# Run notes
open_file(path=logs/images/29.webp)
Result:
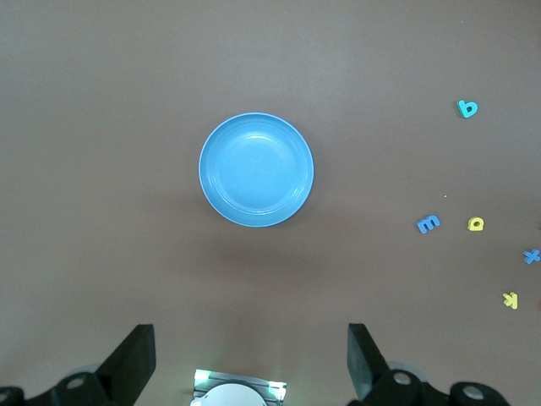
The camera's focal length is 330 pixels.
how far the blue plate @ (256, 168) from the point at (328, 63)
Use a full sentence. The estimated distance from the point at (328, 63) to the blue plate @ (256, 168) is 8.4 inches.
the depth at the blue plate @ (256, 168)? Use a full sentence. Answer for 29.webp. The camera sees the blue plate @ (256, 168) at a depth of 22.8 inches.
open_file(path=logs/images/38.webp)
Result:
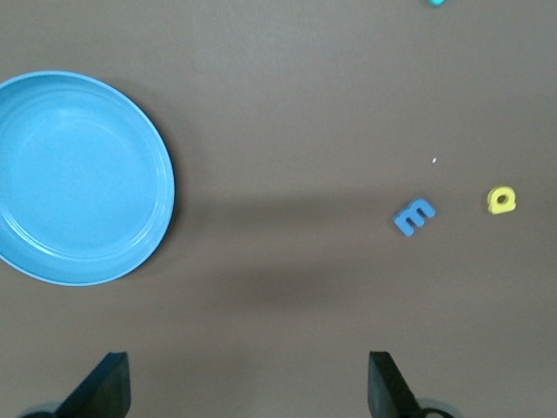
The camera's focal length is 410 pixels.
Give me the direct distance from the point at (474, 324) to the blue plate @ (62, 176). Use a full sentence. A string stretched from the point at (474, 324) to the blue plate @ (62, 176) would measure 17.6 inches.
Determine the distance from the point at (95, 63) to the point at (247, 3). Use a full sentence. The vector from the point at (95, 63) to the point at (247, 3) has a length of 5.8 inches.
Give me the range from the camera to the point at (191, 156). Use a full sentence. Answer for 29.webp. Looking through the camera, the point at (191, 156) is about 22.9 inches away.
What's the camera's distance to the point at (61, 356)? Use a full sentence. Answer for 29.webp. The estimated depth of the point at (61, 356) from the camera is 27.0 inches.
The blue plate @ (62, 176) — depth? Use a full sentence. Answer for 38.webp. The depth of the blue plate @ (62, 176) is 15.0 inches.
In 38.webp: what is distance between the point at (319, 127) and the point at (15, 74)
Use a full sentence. The point at (319, 127) and the point at (15, 74) sit about 11.2 inches from each other.
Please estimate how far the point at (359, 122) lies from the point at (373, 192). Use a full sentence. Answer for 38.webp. In the real scene, the point at (359, 122) and the point at (373, 192) are separated by 2.7 inches, point to point.
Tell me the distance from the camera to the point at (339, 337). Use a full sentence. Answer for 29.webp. The point at (339, 337) is at a depth of 26.1 inches.
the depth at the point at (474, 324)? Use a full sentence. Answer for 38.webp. The camera sees the point at (474, 324) at a depth of 17.1 inches.
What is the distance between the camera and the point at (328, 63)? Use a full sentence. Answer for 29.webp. The point at (328, 63) has a depth from the camera of 21.3 inches.
